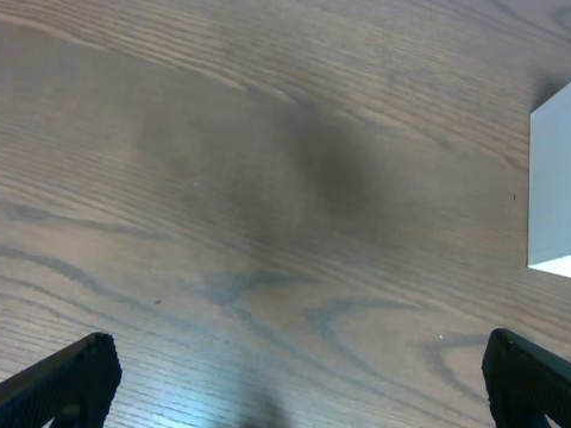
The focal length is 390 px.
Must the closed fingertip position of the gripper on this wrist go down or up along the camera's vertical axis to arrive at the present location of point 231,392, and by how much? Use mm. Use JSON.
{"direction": "down", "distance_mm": 121}

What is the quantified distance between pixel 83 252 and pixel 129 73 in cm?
19.7

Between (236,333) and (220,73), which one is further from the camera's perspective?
(220,73)

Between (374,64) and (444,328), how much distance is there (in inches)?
11.86

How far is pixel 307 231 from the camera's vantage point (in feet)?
1.255

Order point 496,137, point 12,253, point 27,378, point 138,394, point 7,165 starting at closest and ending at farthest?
point 27,378, point 138,394, point 12,253, point 7,165, point 496,137

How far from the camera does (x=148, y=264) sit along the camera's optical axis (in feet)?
1.175

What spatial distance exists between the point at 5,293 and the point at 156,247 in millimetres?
132

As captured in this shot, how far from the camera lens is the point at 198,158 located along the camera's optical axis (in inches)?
15.50

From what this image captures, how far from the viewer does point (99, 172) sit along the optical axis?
379 mm

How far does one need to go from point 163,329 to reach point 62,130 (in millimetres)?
224

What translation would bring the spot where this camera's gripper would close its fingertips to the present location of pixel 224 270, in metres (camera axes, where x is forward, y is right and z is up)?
(0.268, -0.058, -0.019)

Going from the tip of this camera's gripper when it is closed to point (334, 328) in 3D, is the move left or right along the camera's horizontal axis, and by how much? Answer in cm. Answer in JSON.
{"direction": "right", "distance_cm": 4.5}

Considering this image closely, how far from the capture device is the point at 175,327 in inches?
13.57

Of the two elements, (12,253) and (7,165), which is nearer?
(12,253)

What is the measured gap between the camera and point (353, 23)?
1.527 ft

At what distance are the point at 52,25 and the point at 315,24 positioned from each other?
294mm

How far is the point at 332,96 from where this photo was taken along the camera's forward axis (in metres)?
0.431

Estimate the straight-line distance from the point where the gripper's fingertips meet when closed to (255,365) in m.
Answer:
0.268

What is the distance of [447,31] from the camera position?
0.475 m

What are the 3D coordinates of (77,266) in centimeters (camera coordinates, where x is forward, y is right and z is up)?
(35.2, -18.8, -4.8)

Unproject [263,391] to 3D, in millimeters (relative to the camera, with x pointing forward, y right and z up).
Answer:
(336, -19, -155)

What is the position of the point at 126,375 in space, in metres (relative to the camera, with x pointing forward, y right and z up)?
(0.330, -0.135, -0.138)

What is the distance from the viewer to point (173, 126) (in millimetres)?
402

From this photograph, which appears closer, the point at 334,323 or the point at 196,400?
the point at 196,400

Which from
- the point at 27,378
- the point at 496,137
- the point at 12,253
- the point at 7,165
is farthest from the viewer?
the point at 496,137

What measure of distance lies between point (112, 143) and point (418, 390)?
14.87 inches
